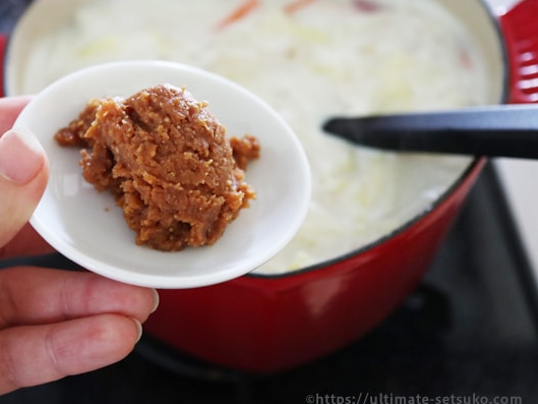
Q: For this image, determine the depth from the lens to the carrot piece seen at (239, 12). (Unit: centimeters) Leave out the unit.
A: 47.4
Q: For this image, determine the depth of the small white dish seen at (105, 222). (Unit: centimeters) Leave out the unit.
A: 33.9
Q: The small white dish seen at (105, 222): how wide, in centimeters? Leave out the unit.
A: 10.3
